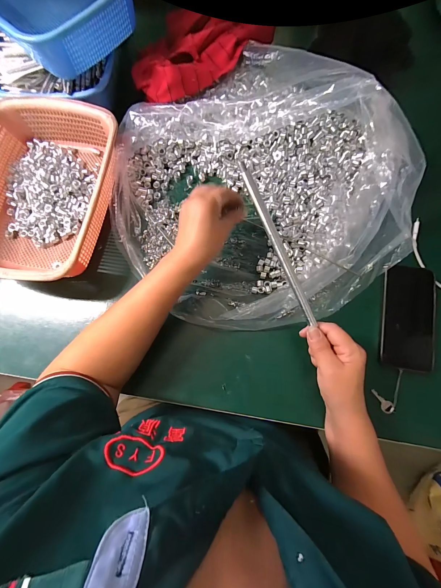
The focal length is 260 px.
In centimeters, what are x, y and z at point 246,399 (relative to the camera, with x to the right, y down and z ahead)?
(3.9, 15.9, 38.4)

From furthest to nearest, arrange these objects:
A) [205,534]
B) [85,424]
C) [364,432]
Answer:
1. [364,432]
2. [85,424]
3. [205,534]

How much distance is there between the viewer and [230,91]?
44.0 cm

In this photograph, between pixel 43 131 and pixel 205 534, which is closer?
pixel 205 534

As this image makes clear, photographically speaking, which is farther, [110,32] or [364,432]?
[110,32]

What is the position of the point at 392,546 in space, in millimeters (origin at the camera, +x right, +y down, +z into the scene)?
(133, 196, 198)

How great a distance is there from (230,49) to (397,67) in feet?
1.036

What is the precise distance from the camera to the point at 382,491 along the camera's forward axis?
304 mm

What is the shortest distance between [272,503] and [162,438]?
0.334 ft

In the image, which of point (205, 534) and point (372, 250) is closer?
point (205, 534)

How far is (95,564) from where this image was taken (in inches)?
4.83

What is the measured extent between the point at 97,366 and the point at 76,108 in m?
0.408

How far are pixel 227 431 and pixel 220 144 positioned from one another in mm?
442

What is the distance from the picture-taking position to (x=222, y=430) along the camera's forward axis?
0.267 metres

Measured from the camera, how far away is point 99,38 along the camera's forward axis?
0.383m

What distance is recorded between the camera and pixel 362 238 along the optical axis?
0.398m

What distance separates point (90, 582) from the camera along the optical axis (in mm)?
117

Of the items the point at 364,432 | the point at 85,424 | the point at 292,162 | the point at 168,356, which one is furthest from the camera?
the point at 292,162

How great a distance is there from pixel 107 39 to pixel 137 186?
21.3cm

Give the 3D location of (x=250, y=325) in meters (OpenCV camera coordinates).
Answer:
(0.046, 0.049, 0.392)

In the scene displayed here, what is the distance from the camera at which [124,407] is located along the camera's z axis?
18.95 inches

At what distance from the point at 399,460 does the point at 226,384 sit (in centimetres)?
106.3

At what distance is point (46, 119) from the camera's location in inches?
17.20
